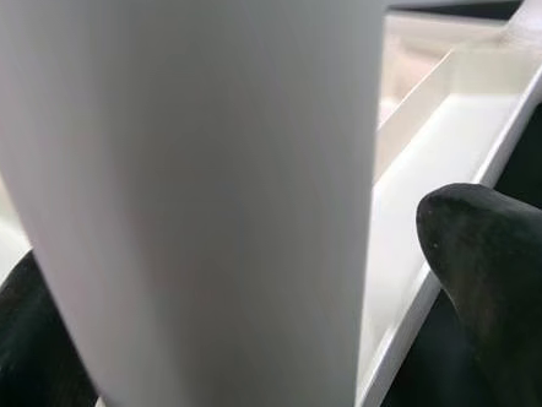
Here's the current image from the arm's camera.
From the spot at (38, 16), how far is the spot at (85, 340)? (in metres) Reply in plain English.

A straight line from the spot at (38, 16) to the spot at (85, 340) would be 0.04 m long.

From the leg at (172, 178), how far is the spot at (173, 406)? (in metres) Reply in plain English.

A straight line from the leg at (172, 178) to the spot at (173, 406) would be 0.03 m long.

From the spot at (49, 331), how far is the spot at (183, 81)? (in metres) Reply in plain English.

A straight line from the spot at (49, 331) to the spot at (183, 81) would be 0.04 m long.

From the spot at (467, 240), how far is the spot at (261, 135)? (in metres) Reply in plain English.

A straight line from the spot at (467, 240) to the spot at (261, 135) would be 0.05 m long.

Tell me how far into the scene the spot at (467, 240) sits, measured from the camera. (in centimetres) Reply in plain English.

The camera is separated from the spot at (467, 240) by 8 cm.

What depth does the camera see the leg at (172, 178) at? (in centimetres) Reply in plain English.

The leg at (172, 178) has a depth from the camera of 5 cm.

